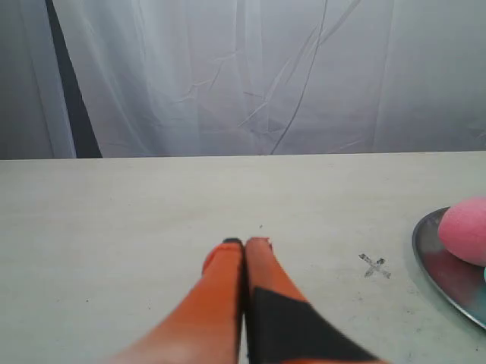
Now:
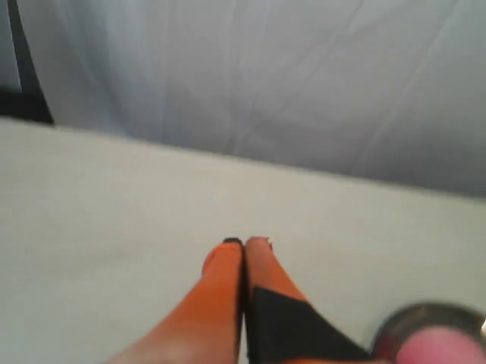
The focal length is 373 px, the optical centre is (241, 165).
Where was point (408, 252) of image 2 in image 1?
[434, 179]
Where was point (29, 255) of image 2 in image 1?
[122, 219]
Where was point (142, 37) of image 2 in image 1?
[173, 88]
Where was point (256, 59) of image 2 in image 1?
[262, 81]
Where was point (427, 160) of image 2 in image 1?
[434, 133]
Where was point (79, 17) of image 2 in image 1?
[126, 86]
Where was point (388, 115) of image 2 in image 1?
[382, 99]
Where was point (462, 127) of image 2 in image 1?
[449, 93]
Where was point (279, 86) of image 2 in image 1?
[286, 100]
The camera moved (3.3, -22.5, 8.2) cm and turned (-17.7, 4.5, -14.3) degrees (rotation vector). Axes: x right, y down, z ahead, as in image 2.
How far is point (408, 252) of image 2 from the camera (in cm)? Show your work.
Match in image 1: (434, 179)
Lens distortion: small
Without the rotation = (434, 179) rotated by (17.7, -4.5, 14.3) degrees = (406, 108)
Parallax in y = 108 − 252 = -144 px
Pixels from centre = 108 − 165 = -57 px
Depth = (focal length × move down − pixels from centre × move ahead) ÷ parallax = (373 × (-22.5) − (-57) × 8.2) ÷ (-144) = (-8392.5 − (-467.4)) ÷ (-144) = -7925.1 ÷ (-144) = 55.0 cm
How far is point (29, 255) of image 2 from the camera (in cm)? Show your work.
Match in image 1: (122, 219)
Lens distortion: small
Without the rotation = (122, 219) rotated by (17.7, -4.5, 14.3) degrees = (91, 67)
Parallax in y = 67 − 255 = -188 px
Pixels from centre = 67 − 165 = -98 px
Depth = (focal length × move down − pixels from centre × move ahead) ÷ parallax = (373 × (-22.5) − (-98) × 8.2) ÷ (-188) = (-8392.5 − (-803.6)) ÷ (-188) = -7588.9 ÷ (-188) = 40.4 cm
